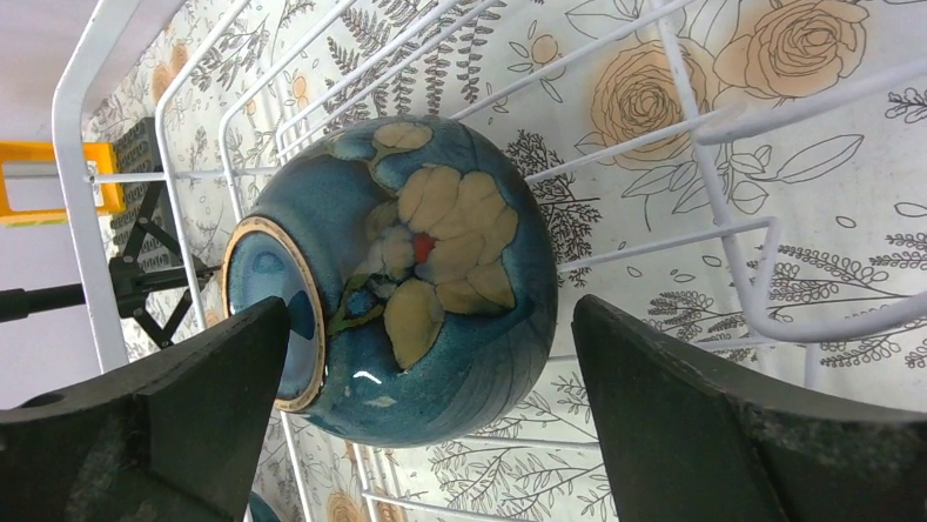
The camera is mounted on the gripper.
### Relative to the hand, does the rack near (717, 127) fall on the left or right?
right

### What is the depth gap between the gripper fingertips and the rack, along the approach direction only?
42 mm

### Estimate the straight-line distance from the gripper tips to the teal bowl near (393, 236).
28 mm

